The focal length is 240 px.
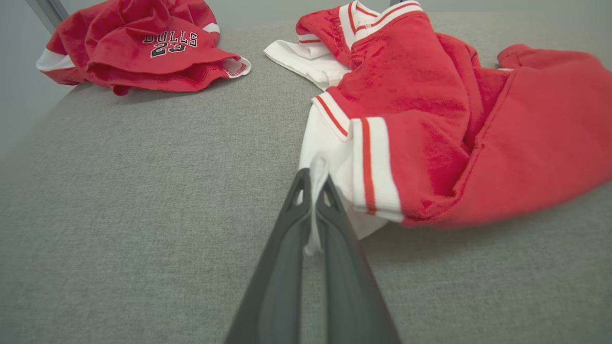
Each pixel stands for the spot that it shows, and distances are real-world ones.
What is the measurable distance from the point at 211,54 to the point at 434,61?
212 millimetres

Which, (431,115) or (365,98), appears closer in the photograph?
(431,115)

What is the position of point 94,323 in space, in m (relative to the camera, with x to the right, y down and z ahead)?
(-0.118, 0.089, 0.123)

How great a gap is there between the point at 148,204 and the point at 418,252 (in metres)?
0.178

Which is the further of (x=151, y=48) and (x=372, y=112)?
(x=151, y=48)

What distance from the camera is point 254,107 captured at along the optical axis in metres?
0.214

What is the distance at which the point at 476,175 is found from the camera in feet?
0.354

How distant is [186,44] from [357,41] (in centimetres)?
20.1

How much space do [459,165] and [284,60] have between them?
0.687 feet

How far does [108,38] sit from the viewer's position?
0.720ft

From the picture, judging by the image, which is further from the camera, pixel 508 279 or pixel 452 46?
pixel 452 46

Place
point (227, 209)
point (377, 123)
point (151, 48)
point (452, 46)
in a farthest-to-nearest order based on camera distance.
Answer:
point (151, 48)
point (452, 46)
point (227, 209)
point (377, 123)

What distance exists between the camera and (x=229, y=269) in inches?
5.33

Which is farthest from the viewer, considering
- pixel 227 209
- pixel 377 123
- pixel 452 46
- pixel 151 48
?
pixel 151 48

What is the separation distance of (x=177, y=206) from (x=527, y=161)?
0.212 m

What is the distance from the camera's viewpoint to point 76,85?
0.291m

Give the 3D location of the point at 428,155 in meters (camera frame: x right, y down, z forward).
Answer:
(0.060, -0.005, 0.113)

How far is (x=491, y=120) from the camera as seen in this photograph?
137mm

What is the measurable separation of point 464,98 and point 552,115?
2.27 inches

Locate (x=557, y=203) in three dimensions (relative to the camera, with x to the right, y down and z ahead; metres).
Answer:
(0.133, 0.020, 0.117)

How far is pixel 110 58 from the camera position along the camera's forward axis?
0.209m

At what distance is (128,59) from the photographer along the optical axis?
0.227 metres

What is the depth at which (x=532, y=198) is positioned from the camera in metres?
0.113
